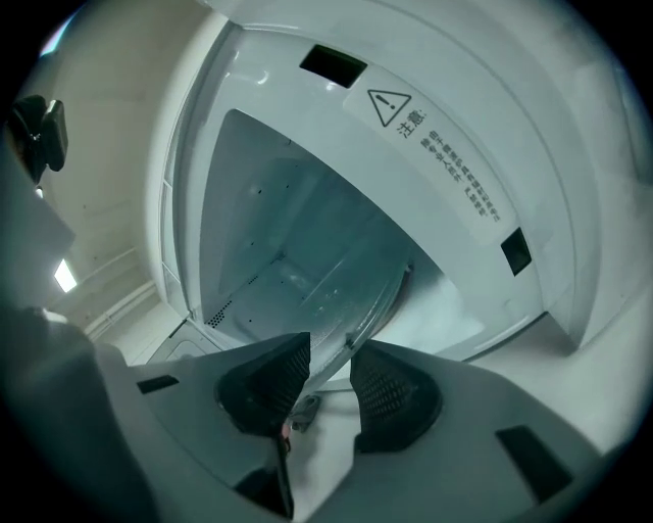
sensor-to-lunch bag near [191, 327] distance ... No lunch bag visible.
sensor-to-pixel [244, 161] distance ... 8.2 centimetres.
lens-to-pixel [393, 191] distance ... 4.9 centimetres.
